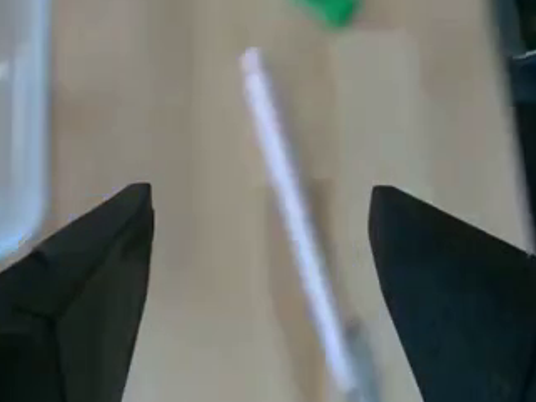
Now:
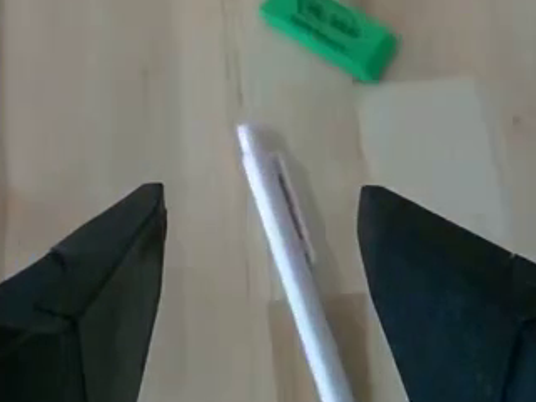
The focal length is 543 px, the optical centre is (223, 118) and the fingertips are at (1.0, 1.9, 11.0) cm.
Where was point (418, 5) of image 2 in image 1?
out of view
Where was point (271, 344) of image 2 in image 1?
[263, 213]
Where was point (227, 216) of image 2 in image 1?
[233, 119]
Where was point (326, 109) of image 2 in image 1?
[306, 46]
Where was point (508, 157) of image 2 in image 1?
[427, 91]
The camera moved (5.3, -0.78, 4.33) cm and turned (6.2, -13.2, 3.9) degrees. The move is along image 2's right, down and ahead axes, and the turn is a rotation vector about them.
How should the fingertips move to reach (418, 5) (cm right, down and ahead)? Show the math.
Match in image 1: out of view, so can't triangulate
Estimated depth ≈ 18.5 cm
Right of the camera = (x − centre x) × depth ÷ focal length = (418 − 223) × 18.5 ÷ 543 = 6.6 cm
Down from the camera = (y − centre y) × depth ÷ focal length = (5 − 118) × 18.5 ÷ 543 = -3.8 cm
Offset = (right, down, depth) − fingertips = (6.6, -3.8, 18.5) − (1.0, 1.9, 11.0) = (5.6, -5.7, 7.5) cm
Between the fingers? no
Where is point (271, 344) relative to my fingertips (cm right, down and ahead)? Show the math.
Match in image 1: (263, 213)
Lens distortion: small
With the camera's turn undone = (263, 213) rotated by (-6.2, 13.2, -3.9) degrees = (405, 274)
Disparity in x = 405 − 271 = 134 px
Pixels from centre = 405 − 223 = 182 px
Depth = (focal length × move right − pixels from centre × move ahead) ÷ disparity = (543 × 5.3 − 182 × 4.33) ÷ 134 = (2877.9 − 788.06) ÷ 134 = 2089.84 ÷ 134 = 15.6 cm
Right of the camera = (x − centre x) × depth ÷ focal length = (271 − 223) × 15.6 ÷ 543 = 1.4 cm
Down from the camera = (y − centre y) × depth ÷ focal length = (344 − 118) × 15.6 ÷ 543 = 6.5 cm
Offset = (right, down, depth) − fingertips = (1.4, 6.5, 15.6) − (1.0, 1.9, 11.0) = (0.4, 4.6, 4.6) cm
Between the fingers? no
